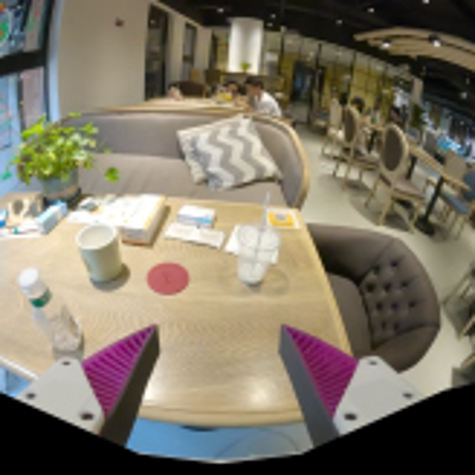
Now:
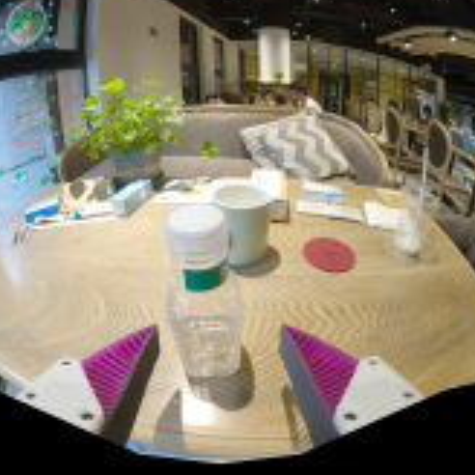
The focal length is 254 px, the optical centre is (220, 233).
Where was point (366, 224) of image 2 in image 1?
[222, 250]
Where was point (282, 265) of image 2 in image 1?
[128, 283]
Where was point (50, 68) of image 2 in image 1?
[14, 70]
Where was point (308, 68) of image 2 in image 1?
[279, 58]
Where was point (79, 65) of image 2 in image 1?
[41, 64]
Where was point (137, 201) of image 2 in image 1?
[54, 221]
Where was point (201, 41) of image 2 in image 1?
[171, 29]
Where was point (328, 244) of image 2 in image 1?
[171, 269]
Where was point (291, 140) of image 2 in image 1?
[220, 145]
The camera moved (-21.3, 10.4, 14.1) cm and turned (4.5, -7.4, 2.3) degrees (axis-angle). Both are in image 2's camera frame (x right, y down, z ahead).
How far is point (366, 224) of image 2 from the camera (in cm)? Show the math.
In image 1: (222, 250)
Lens distortion: too large to triangulate
Depth by eye ≈ 45.6 cm
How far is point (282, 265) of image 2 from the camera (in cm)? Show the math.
In image 1: (128, 283)
Lens distortion: too large to triangulate
Depth by eye ≈ 36.5 cm
